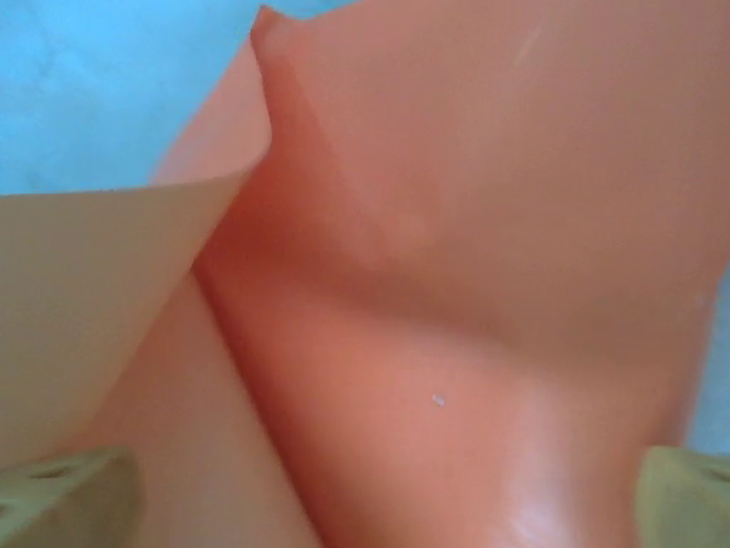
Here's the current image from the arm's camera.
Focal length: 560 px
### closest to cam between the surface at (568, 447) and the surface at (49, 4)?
surface at (568, 447)

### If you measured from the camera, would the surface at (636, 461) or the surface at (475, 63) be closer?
surface at (636, 461)

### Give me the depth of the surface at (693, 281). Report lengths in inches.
5.7

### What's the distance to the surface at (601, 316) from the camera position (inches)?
6.1

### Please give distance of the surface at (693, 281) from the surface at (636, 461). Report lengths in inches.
2.0

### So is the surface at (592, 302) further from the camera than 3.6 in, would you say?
Yes.

